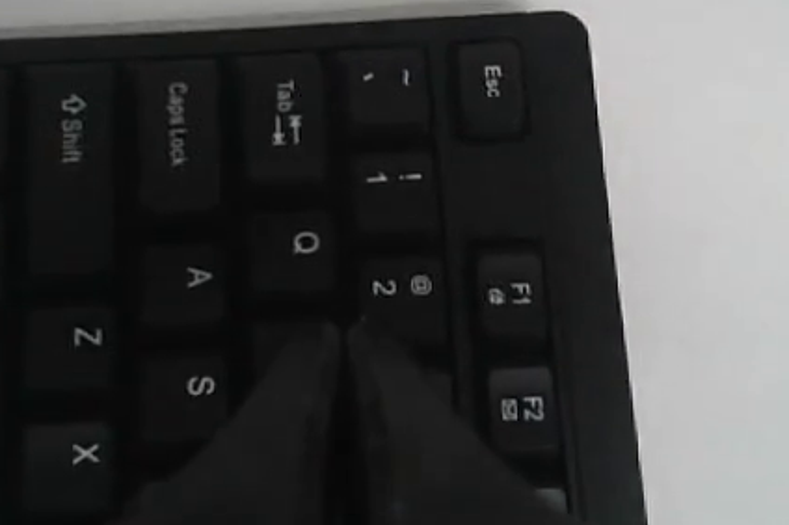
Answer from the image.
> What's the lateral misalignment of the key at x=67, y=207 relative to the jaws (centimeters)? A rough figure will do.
The TCP must translate sideways to align with the key at x=67, y=207, by 5 cm to the left.
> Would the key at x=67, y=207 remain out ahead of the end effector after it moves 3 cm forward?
yep
